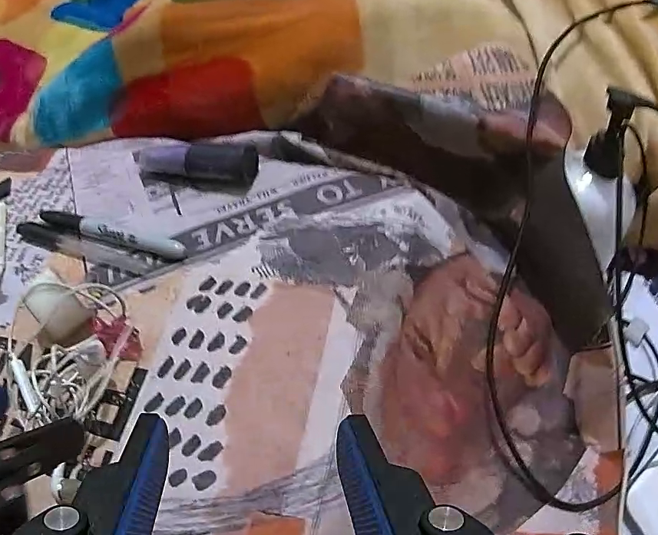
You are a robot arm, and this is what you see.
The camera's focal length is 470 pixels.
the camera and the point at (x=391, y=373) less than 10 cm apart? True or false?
false
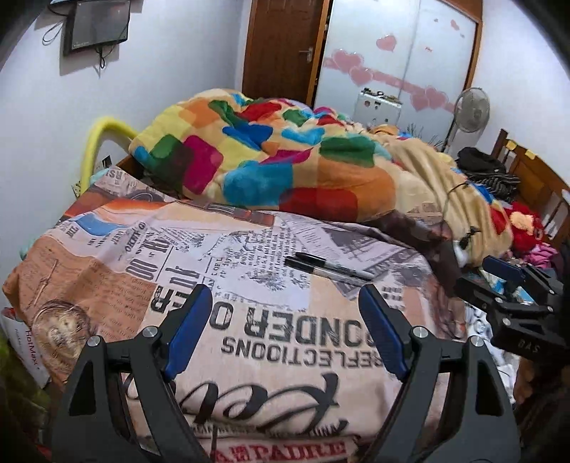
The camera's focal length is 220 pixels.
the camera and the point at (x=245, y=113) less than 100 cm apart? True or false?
true
